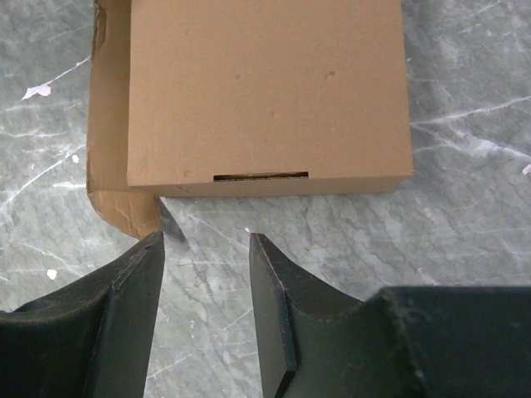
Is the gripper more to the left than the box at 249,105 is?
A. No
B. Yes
B. Yes
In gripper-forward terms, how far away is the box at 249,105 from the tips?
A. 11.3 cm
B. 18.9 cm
A. 11.3 cm
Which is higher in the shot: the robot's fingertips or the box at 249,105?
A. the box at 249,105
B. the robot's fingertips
A. the box at 249,105
